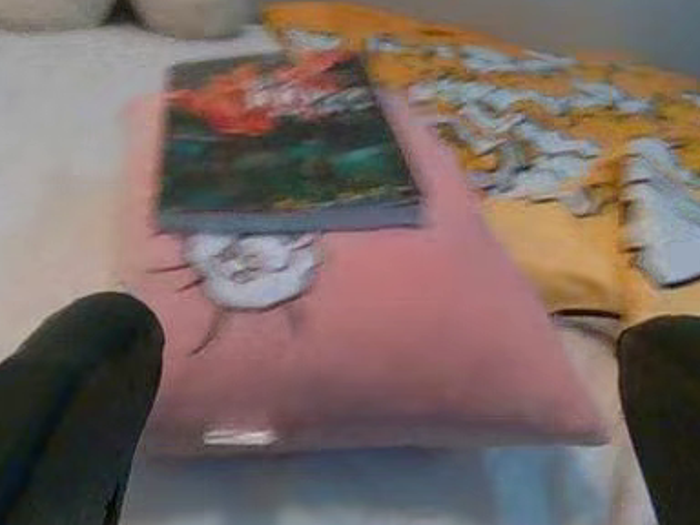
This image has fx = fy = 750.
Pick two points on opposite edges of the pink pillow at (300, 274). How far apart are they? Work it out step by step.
Real size ≈ 20.5 cm
Edge pixels: (128, 279), (514, 268)
Size in pixels = √((514 − 128)² + (279 − 268)²) = 386 px
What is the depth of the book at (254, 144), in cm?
44.2
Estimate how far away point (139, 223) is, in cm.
38.7
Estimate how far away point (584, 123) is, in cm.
99.5
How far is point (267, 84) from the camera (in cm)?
49.9
